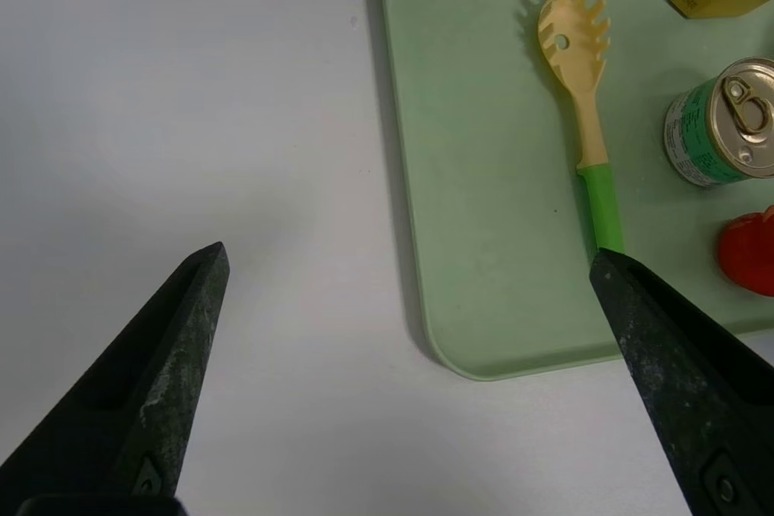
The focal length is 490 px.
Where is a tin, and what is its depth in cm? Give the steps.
Location: (740, 120)
Edge pixels: (709, 79), (768, 177)
Apparent size = sqrt((768 - 709)**2 + (177 - 79)**2) = 114 px
True size ~ 6.2 cm
Depth = focal length * true size / apparent size = 490 * 6.2 / 114 = 26.6 cm
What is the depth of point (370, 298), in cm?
25.7
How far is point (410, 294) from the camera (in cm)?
26.1
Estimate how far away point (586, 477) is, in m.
0.274
